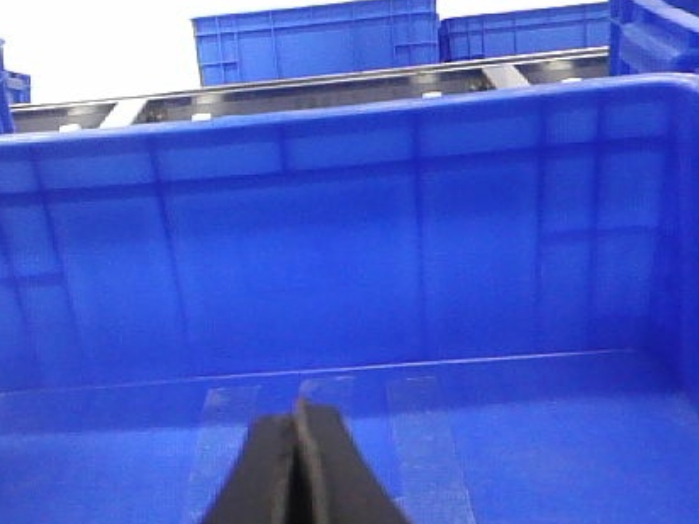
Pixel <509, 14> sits 181.4 centimeters from the camera.
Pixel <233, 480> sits 9.2 centimeters from the camera.
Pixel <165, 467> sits 44.0 centimeters from the camera.
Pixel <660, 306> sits 47.2 centimeters from the camera.
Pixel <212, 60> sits 149.0 centimeters from the camera.
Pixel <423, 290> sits 47.6 centimeters from the camera.
